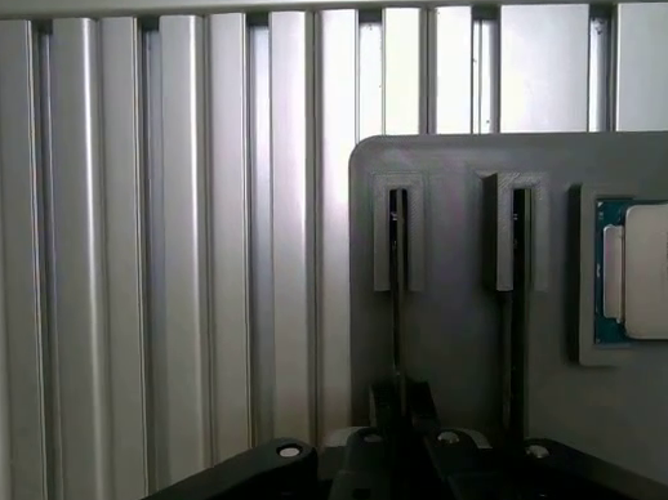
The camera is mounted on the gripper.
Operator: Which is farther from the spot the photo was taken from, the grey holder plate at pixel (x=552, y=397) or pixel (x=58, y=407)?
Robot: Pixel (x=58, y=407).
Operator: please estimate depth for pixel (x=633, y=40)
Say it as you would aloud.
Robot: Seventeen centimetres.
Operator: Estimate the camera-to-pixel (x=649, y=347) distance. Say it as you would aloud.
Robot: Seventeen centimetres.
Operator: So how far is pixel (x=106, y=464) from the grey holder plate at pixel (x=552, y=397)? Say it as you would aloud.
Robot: Seventeen centimetres.
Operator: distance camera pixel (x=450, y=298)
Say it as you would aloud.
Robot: Seventeen centimetres.
